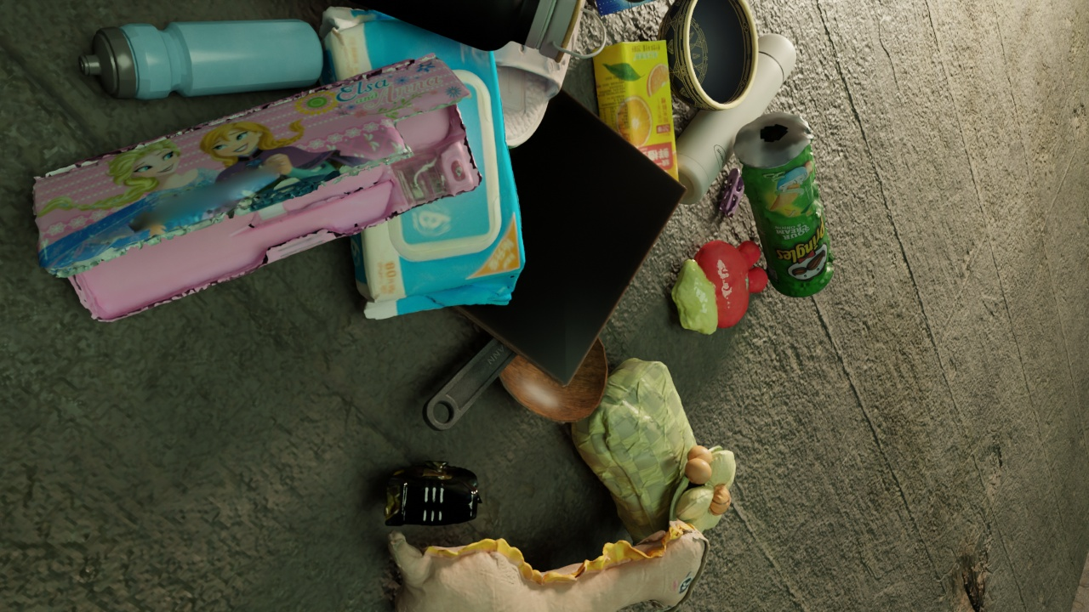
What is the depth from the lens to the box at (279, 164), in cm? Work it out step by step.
Edge pixels: (39, 260), (464, 127)
True span across the view ~ 23.6 cm
Span in pixels = sqrt((464 - 39)**2 + (260 - 127)**2) = 445 px
Focal length ~ 780 px
Distance from the camera = focal length * true span / span in pixels = 780 * 23.6 / 445 = 41.4 cm
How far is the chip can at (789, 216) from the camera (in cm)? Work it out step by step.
Edge pixels: (766, 114), (811, 296)
True span across the view ~ 19.1 cm
Span in pixels = sqrt((811 - 766)**2 + (296 - 114)**2) = 187 px
Distance from the camera = focal length * true span / span in pixels = 780 * 19.1 / 187 = 79.7 cm
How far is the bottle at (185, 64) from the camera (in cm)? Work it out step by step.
Edge pixels: (79, 64), (322, 52)
True span across the view ~ 13.8 cm
Span in pixels = sqrt((322 - 79)**2 + (64 - 52)**2) = 243 px
Distance from the camera = focal length * true span / span in pixels = 780 * 13.8 / 243 = 44.3 cm
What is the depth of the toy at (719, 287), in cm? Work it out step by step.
Edge pixels: (672, 287), (766, 287)
True span across the view ~ 9.6 cm
Span in pixels = 766 - 672 = 94 px
Distance from the camera = focal length * true span / span in pixels = 780 * 9.6 / 94 = 79.7 cm
